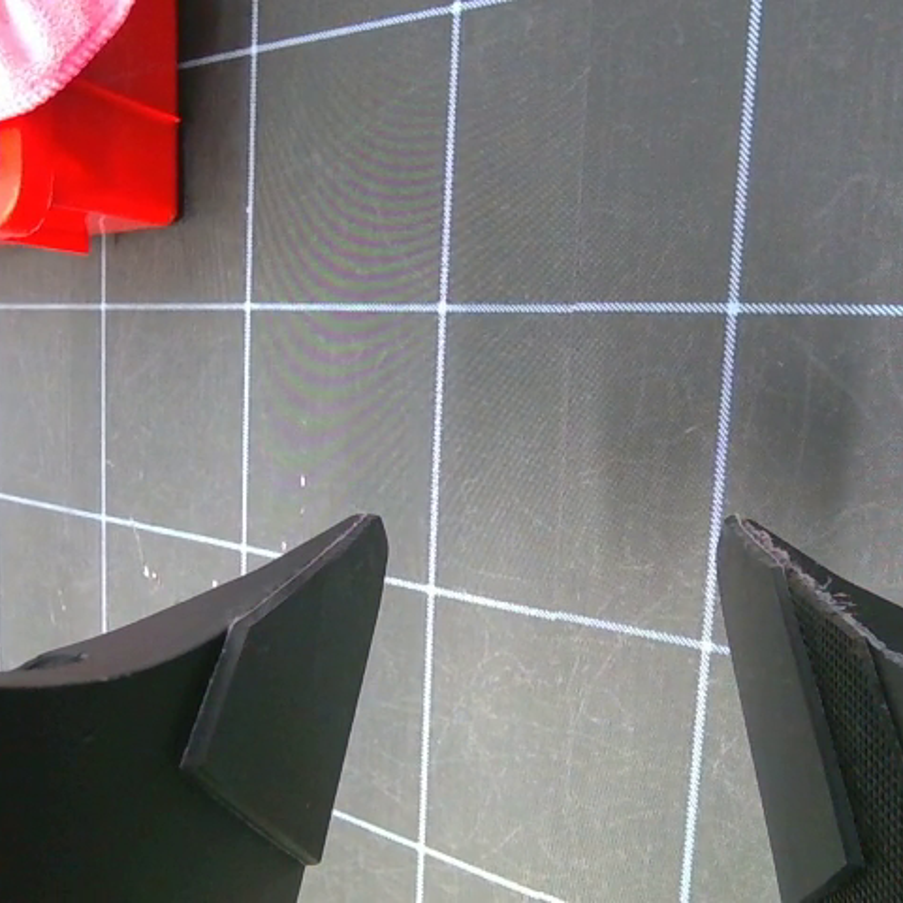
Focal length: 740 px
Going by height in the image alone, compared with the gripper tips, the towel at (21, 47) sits higher.
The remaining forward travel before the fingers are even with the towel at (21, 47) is 18 cm.
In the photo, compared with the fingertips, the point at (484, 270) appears higher.
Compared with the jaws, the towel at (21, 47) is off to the left.
